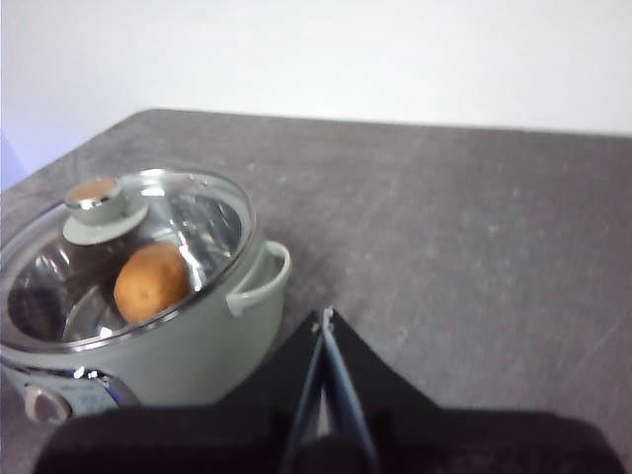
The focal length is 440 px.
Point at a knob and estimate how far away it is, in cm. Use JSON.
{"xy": [44, 405], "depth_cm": 32.5}
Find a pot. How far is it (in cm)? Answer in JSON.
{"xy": [75, 359], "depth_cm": 31.1}
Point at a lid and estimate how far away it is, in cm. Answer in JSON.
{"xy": [57, 280], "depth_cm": 43.9}
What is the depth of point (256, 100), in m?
0.915
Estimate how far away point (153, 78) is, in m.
0.982
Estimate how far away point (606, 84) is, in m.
0.649
